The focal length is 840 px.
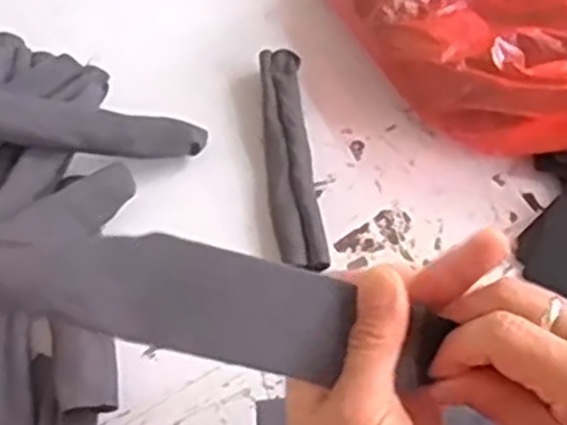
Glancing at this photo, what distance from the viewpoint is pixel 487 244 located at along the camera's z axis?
13.22 inches

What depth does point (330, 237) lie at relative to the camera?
61.6 cm

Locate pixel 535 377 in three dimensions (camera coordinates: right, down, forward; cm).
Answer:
(9.5, 6.3, 31.7)

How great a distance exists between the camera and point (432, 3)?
65.6cm

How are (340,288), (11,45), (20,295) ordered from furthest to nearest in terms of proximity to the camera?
(11,45)
(340,288)
(20,295)

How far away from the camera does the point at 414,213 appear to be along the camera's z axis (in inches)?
24.42

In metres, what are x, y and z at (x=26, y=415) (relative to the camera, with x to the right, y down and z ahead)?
(-0.162, 0.127, 0.531)

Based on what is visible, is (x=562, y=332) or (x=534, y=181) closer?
(x=562, y=332)

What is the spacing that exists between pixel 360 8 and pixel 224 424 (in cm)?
33.0

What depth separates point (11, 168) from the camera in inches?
24.18

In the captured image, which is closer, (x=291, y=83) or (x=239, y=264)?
(x=239, y=264)

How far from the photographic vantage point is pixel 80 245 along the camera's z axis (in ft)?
1.042

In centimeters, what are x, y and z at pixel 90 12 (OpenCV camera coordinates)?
(-16.9, -17.5, 74.0)

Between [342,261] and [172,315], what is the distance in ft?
0.936

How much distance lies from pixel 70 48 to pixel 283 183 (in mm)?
239

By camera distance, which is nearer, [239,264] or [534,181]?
[239,264]

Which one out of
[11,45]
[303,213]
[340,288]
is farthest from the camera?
[11,45]

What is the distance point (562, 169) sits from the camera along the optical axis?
0.619m

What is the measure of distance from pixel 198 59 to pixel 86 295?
0.416 metres

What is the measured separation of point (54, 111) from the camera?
616 mm

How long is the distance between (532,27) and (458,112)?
8.1cm

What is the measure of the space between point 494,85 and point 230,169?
20.6cm

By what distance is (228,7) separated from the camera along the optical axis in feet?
2.393
